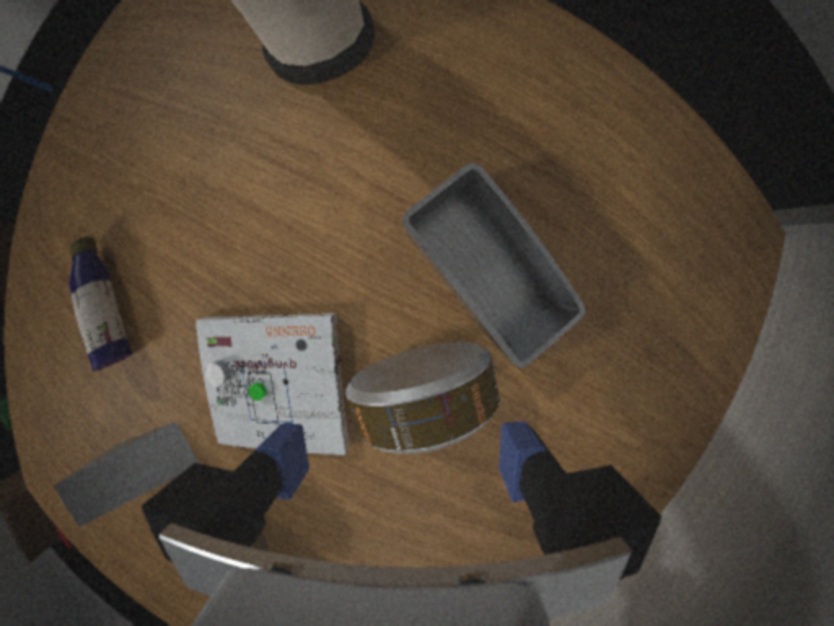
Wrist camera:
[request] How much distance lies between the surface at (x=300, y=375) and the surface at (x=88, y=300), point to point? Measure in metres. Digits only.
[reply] 0.212
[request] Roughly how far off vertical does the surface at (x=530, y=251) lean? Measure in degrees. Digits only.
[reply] 1
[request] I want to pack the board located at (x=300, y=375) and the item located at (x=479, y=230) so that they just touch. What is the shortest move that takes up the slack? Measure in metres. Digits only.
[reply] 0.071
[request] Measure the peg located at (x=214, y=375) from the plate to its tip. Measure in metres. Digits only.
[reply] 0.010
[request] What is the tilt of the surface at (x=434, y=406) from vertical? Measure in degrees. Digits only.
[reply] 82
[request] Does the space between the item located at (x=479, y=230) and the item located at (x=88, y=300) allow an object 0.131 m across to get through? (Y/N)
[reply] Y
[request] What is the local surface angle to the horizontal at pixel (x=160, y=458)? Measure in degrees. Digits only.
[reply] 40
